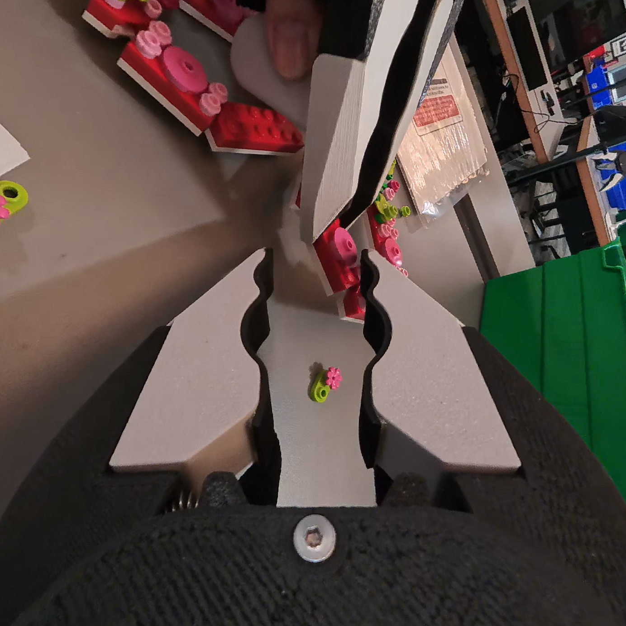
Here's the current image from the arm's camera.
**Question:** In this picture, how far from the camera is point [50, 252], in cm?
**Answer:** 10.5 centimeters

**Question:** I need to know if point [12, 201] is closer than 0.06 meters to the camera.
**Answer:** no

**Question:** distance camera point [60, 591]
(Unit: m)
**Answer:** 0.049 meters

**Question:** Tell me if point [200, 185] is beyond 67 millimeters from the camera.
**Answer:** yes

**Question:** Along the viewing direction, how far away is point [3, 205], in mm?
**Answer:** 93 millimeters

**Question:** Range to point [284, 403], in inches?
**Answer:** 6.3 inches

